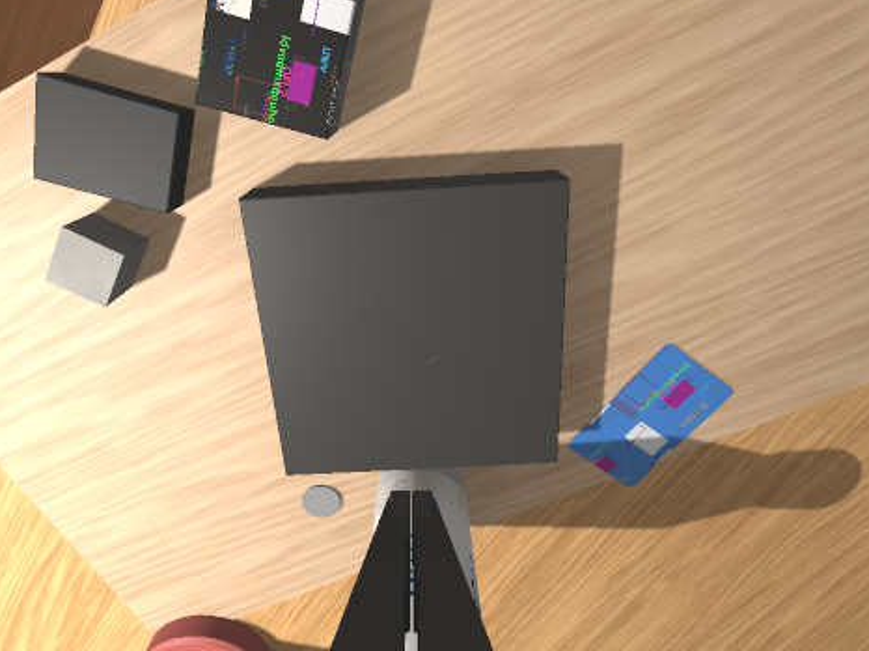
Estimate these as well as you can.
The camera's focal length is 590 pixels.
### In the image from the wrist camera, what shift lines the gripper up on the box at (110,142)?
5.4 in left, 3.2 in up

### How far must you still advance to be level with the point at (254,403)?
about 7.0 in

### the box at (280,51) less than 4.1 in from the end effector fingertips
no

### Is the coin on the left or right of the gripper as seen in the photo?
left

### gripper-frame offset to the block at (96,258)?
5.9 in left, 1.1 in up, 5.8 in forward

### Is the card located at the right of the gripper, in this picture?
yes

